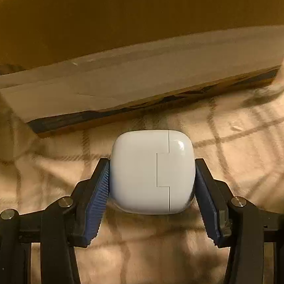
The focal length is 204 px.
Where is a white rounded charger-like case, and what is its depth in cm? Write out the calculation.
Position in the image: (153, 172)
Edges: (109, 172), (195, 172)
Apparent size = 195 - 109 = 86 px
Real size ≈ 4.7 cm
Distance = focal length · real size / apparent size = 204 · 4.7 / 86 = 11.1 cm
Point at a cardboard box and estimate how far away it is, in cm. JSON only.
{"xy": [126, 12], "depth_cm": 8.1}
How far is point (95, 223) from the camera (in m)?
0.078
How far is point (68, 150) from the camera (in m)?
0.141
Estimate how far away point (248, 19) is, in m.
0.098
